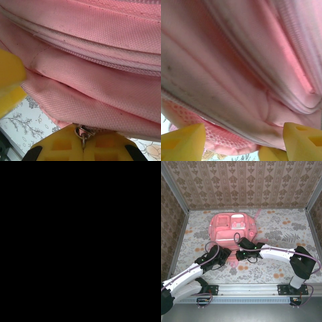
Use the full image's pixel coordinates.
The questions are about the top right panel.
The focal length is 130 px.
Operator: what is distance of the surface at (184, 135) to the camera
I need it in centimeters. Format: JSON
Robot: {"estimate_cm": 7.3}
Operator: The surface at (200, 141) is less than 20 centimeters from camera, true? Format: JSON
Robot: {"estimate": true}
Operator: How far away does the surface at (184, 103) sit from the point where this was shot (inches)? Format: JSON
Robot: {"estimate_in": 3.0}
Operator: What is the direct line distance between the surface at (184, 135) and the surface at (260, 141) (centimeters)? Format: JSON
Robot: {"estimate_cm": 5.9}
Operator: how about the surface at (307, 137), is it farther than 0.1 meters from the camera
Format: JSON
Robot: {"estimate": false}
